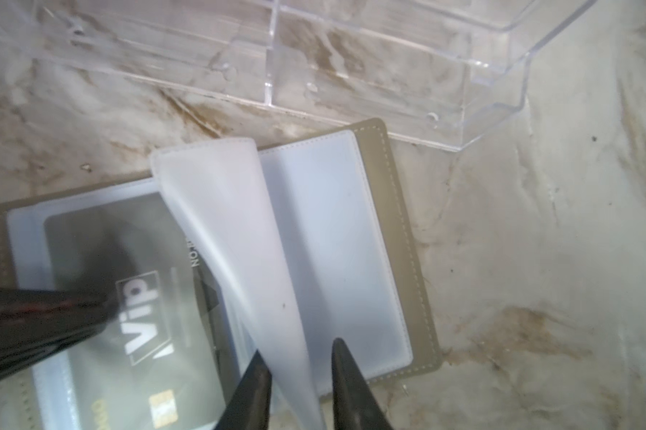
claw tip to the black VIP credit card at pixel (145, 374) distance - 62 mm
